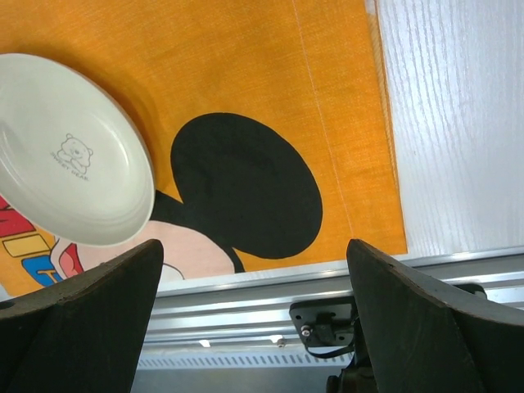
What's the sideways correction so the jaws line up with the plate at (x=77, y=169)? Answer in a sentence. With respect to the gripper tips, the lateral displacement of the plate is 18.8 centimeters left.
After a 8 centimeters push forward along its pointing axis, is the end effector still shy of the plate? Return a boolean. true
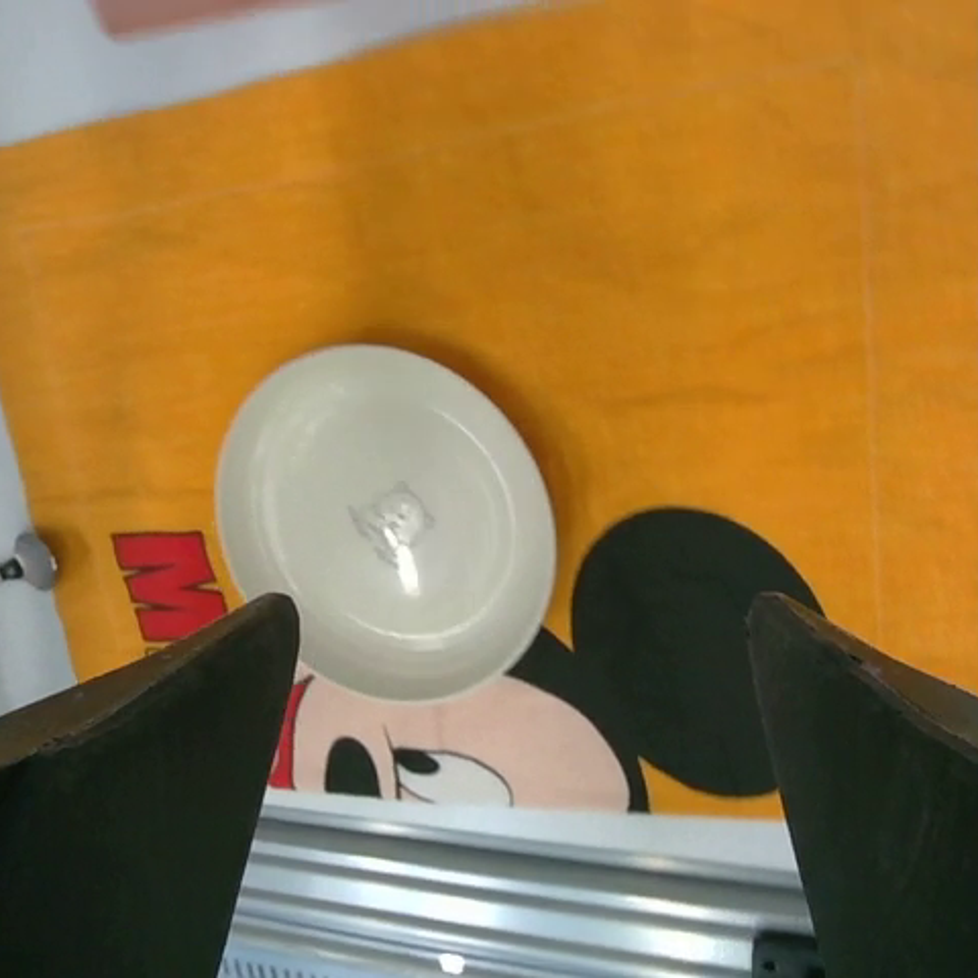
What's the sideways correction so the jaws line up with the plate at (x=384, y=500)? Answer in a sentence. With respect to the gripper tips, the lateral displacement of the plate is 8.2 centimeters left.
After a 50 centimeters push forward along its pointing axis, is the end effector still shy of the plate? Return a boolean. false
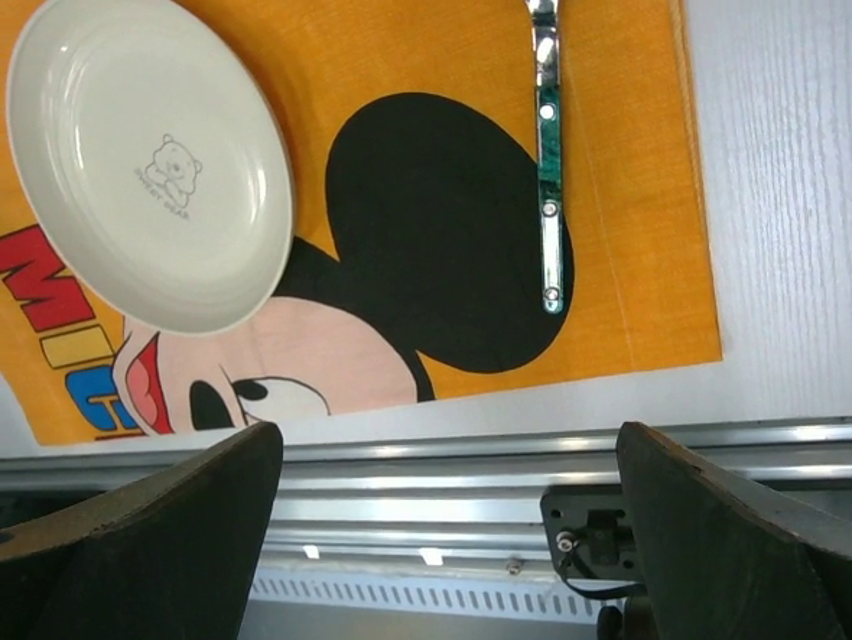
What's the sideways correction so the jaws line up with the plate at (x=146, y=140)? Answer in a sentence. With respect to the gripper tips, the lateral displacement of the plate is 18.9 centimeters left.
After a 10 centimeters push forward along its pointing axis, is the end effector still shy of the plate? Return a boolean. true
